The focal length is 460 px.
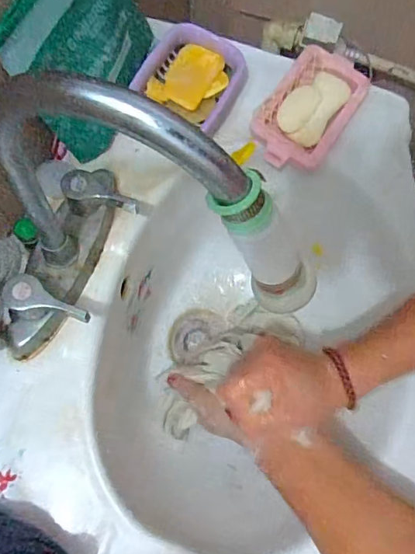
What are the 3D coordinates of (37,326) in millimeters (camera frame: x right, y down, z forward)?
(-138, 40, 378)

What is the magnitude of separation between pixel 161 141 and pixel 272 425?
0.229m

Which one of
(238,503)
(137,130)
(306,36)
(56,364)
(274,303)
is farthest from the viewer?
(306,36)

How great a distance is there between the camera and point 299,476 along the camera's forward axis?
1.093 ft

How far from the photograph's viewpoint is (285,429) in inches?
13.33

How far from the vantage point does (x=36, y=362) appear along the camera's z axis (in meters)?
0.381

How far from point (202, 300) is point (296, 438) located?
247 millimetres

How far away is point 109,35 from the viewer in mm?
419

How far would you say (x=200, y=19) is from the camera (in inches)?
28.36

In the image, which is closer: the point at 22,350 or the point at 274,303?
the point at 274,303

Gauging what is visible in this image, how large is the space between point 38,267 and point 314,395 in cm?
24.4

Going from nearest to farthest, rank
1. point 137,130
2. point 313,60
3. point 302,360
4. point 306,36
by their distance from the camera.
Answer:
point 137,130 < point 302,360 < point 313,60 < point 306,36

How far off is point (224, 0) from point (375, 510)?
69.0cm

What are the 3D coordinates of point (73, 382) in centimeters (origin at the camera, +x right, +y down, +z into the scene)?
(-11.0, 8.7, 38.3)

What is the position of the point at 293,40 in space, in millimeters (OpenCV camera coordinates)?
(132, -361, 701)

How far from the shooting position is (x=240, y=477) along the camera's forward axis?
447 mm

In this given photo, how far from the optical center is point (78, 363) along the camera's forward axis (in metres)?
0.387

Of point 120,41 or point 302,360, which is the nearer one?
point 302,360

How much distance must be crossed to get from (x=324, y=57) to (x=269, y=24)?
260 millimetres

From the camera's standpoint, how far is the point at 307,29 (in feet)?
2.117

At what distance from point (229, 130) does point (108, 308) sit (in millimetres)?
270

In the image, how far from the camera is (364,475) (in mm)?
339

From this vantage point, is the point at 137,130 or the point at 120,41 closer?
the point at 137,130
